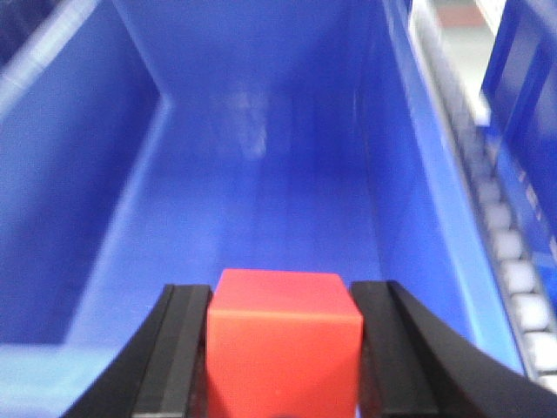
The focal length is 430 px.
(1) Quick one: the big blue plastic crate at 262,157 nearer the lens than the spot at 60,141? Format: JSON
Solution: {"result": false}
